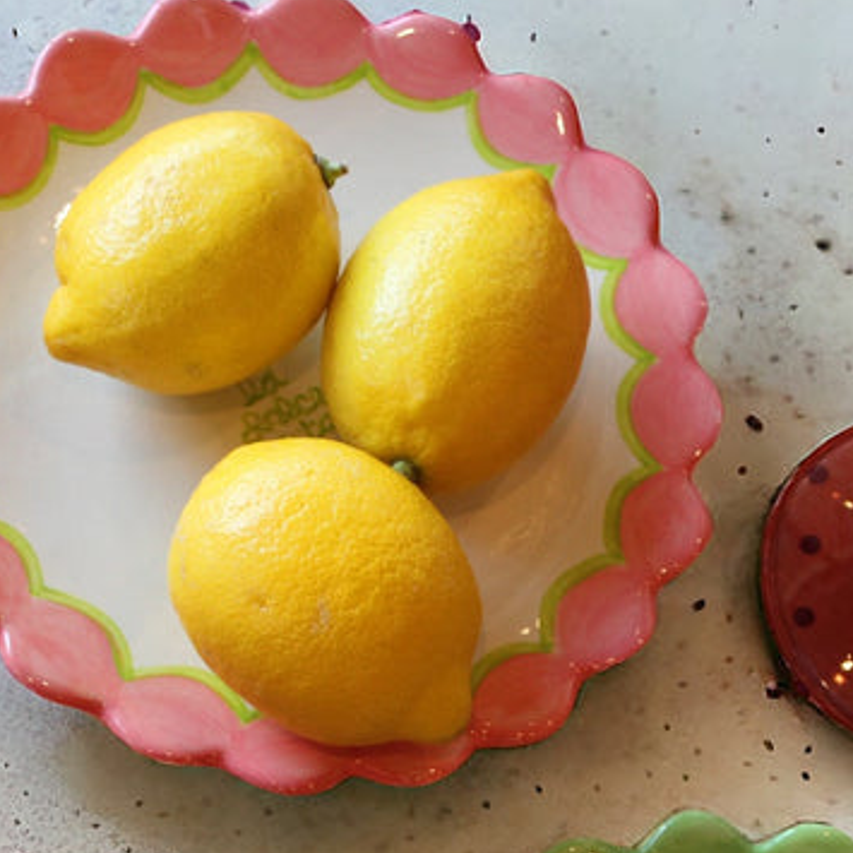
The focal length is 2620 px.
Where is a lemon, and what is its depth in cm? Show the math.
Pixel: (457, 327)
Edge pixels: (402, 460), (525, 169)
Size in the image = sqrt((525 - 402)^2 + (460 - 169)^2) = 316 px
Actual size: about 7.5 cm
Distance from the camera = focal length * actual size / size in the image = 2620 * 7.5 / 316 = 62.2 cm
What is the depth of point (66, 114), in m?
0.676
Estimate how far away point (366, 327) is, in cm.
63.0
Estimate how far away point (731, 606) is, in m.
0.709
